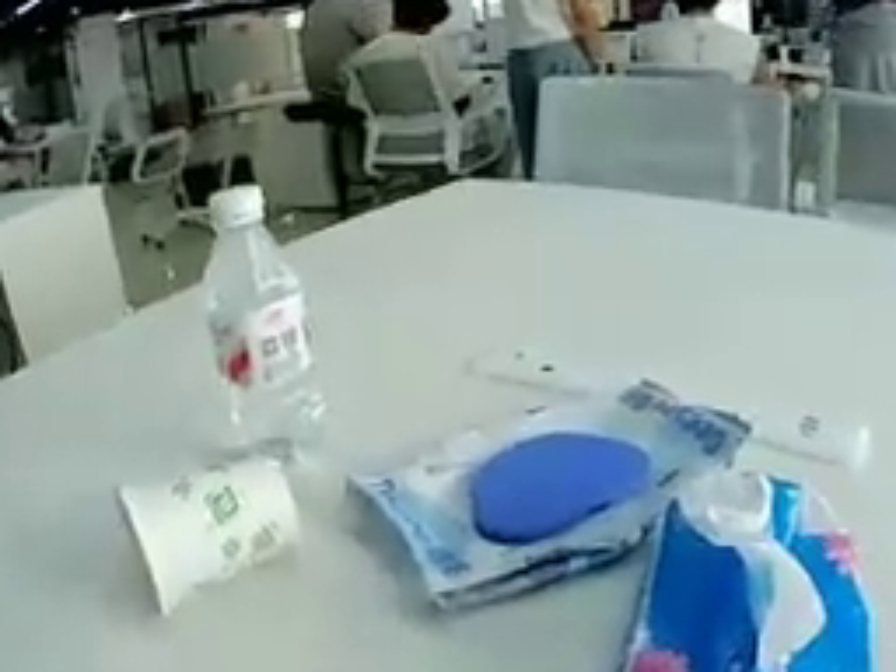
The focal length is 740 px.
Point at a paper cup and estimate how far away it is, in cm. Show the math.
Pixel: (229, 516)
Opposite edges: (196, 472), (234, 574)
Apparent span = sqrt((234 - 196)**2 + (574 - 472)**2) = 109 px
True span ~ 5.6 cm
Depth = focal length * true span / apparent span = 740 * 5.6 / 109 = 38.0 cm
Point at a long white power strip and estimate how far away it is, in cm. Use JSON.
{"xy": [817, 435], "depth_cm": 45.1}
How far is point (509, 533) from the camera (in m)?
0.387
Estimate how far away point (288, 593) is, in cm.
37.9
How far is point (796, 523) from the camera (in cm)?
34.7
